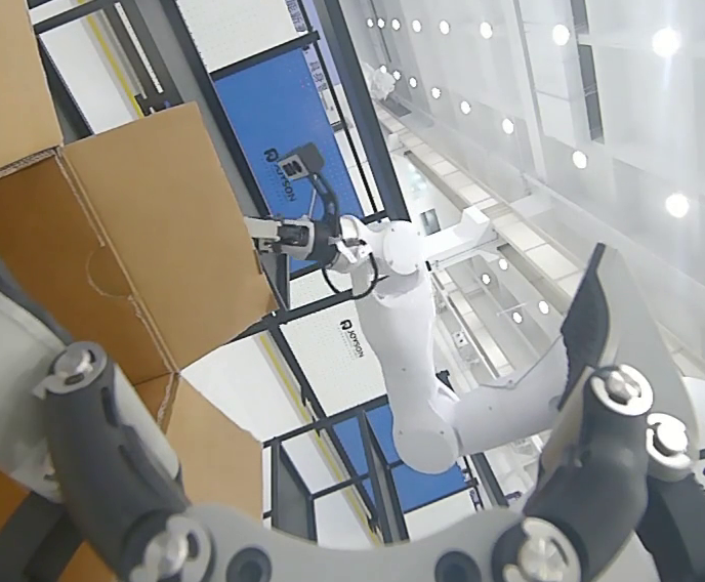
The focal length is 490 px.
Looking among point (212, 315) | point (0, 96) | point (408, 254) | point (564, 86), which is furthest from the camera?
point (564, 86)

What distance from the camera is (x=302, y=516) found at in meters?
1.755

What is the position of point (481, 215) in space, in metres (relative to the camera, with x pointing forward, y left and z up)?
(7.223, -1.915, 1.117)

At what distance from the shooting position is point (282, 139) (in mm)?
2861

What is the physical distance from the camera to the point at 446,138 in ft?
26.160

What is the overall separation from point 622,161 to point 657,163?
414 millimetres

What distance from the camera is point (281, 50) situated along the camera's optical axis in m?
2.628

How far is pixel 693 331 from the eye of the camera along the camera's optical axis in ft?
17.956

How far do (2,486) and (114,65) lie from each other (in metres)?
2.676

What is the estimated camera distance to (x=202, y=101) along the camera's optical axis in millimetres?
1077

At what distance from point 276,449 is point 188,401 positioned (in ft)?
4.602

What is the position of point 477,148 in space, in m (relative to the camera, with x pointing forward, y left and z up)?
(7.605, -1.990, 2.270)

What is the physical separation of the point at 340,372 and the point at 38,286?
318.6cm

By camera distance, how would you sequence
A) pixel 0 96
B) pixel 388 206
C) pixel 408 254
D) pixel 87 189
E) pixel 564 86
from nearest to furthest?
pixel 0 96, pixel 87 189, pixel 408 254, pixel 388 206, pixel 564 86

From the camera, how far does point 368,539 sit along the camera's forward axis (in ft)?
12.403

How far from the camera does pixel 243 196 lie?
1.183 meters

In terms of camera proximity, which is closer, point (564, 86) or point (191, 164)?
point (191, 164)

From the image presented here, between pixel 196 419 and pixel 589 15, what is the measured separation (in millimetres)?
6072

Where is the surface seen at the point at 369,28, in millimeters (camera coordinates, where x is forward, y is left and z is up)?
(7697, -283, 4373)

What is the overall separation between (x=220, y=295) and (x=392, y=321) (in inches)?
11.78

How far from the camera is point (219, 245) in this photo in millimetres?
477

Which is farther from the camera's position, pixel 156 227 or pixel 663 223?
pixel 663 223

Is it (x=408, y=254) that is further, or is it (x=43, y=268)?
(x=408, y=254)
